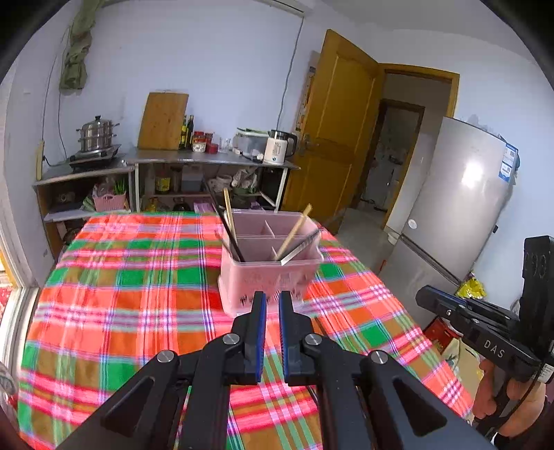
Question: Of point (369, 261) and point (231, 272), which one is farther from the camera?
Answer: Point (369, 261).

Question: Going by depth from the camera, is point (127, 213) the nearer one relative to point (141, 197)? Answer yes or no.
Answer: Yes.

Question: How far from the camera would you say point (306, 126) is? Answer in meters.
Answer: 1.450 m.

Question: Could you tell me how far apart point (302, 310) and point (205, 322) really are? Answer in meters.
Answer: 0.171 m.

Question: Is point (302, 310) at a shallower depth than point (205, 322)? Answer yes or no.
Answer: No.

